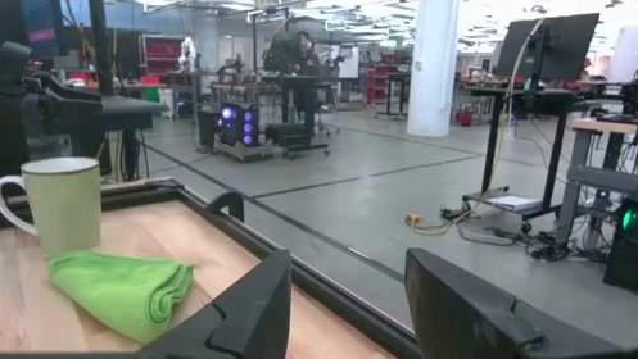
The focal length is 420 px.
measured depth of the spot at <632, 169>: 8.5 feet
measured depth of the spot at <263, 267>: 0.3 feet
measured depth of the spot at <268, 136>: 14.9 feet
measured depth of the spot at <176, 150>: 16.1 feet
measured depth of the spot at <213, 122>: 15.6 feet
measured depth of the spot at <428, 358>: 0.3 feet
